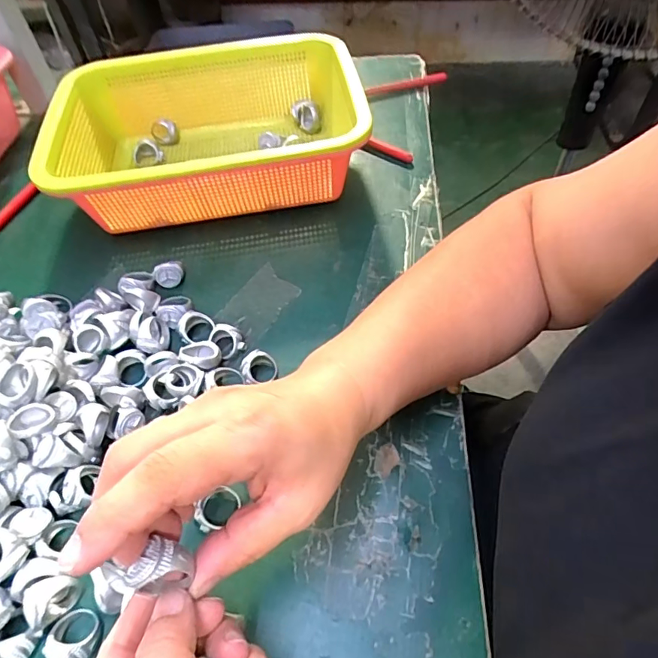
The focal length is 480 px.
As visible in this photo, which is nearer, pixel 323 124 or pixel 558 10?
pixel 323 124

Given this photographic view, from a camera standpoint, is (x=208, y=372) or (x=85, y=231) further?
(x=85, y=231)

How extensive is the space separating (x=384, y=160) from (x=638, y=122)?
140.3 centimetres

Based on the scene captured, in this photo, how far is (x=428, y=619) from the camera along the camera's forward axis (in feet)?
0.79

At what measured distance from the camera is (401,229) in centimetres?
41.1

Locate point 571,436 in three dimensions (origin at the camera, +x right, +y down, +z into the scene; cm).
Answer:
(10.0, 4.4, 19.6)

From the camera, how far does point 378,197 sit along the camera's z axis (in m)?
0.44

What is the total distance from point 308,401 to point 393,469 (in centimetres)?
10.3

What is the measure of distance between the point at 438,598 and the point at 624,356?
0.15 m

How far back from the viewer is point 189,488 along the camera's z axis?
0.16m

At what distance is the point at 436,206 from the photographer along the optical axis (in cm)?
42.5

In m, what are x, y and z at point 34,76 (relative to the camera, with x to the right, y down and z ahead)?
(-0.319, -0.273, 0.517)

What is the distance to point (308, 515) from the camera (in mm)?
206

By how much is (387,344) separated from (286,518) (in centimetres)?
10.1

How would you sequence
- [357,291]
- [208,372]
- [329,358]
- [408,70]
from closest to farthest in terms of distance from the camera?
1. [329,358]
2. [208,372]
3. [357,291]
4. [408,70]

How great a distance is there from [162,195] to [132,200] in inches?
0.96

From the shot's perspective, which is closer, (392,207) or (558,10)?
(392,207)

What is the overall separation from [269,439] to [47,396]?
7.63 inches

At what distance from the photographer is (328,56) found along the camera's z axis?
427 millimetres

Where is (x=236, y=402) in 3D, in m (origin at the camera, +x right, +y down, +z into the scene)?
(-0.037, 0.030, 0.191)

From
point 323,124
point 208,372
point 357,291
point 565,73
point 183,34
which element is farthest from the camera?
point 565,73

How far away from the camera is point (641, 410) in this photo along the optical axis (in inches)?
6.79

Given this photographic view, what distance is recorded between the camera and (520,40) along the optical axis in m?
2.32
